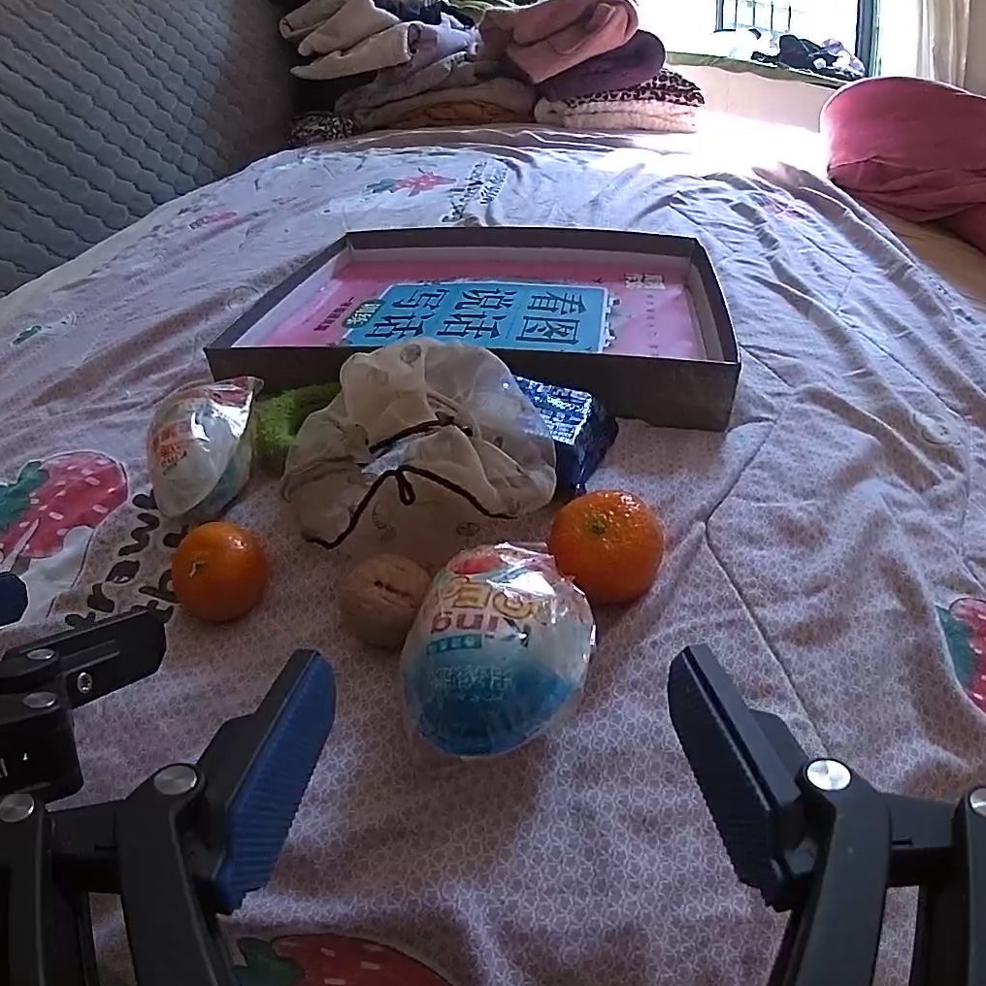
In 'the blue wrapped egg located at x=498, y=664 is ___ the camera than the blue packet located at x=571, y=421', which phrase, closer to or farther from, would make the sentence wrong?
farther from
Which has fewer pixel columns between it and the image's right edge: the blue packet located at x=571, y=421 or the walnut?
the blue packet
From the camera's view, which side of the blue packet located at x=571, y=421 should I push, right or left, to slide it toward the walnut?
right
